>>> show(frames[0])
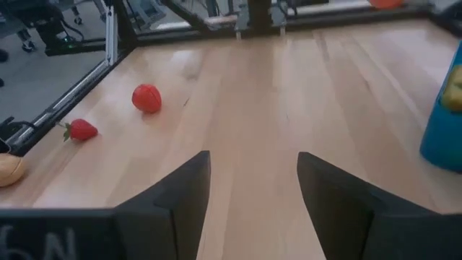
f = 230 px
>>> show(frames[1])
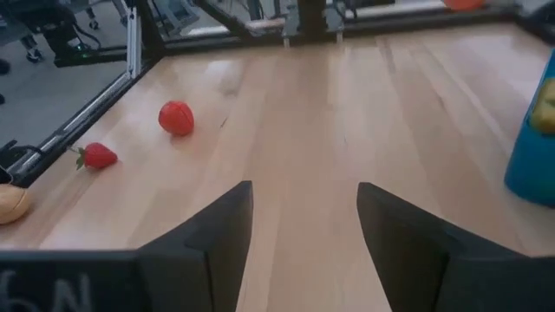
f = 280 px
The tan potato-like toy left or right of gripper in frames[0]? Left
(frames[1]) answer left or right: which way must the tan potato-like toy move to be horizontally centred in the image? Right
